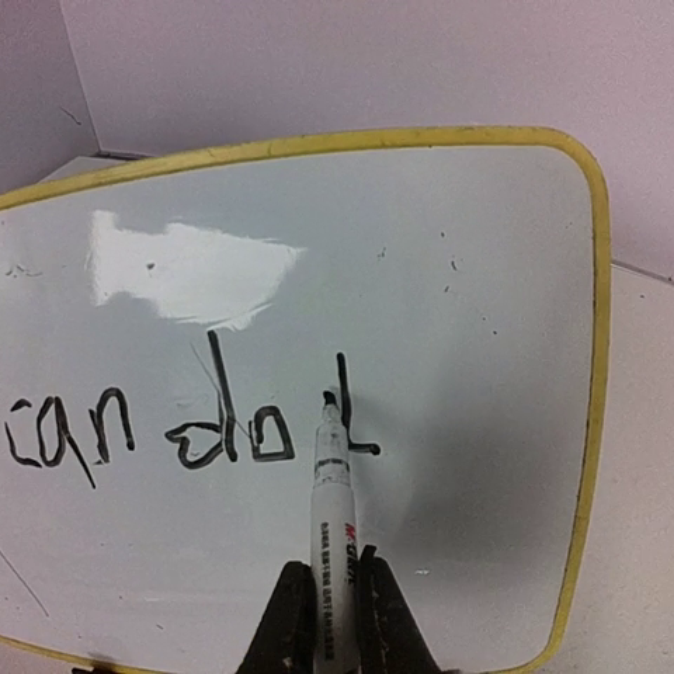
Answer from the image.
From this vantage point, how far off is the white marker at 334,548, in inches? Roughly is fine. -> Looks like 4 inches.
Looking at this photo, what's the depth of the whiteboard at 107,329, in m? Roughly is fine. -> 0.14 meters or so.
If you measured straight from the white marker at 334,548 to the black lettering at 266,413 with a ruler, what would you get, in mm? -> Around 56 millimeters, point to point.
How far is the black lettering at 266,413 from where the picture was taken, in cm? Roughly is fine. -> Maybe 14 centimeters.
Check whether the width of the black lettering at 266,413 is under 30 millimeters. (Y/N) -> Y
